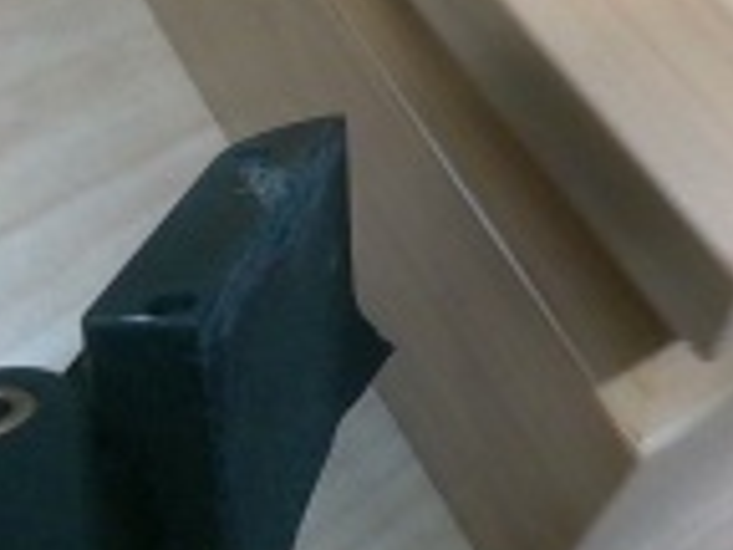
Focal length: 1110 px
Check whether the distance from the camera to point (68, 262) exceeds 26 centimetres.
no
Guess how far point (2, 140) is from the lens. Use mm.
Point (2, 140) sits about 189 millimetres away.
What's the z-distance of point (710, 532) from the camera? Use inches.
Point (710, 532) sits about 6 inches away.
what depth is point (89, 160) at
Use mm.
The camera is 187 millimetres from point (89, 160).
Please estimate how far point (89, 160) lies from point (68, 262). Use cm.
Best guess: 2 centimetres.
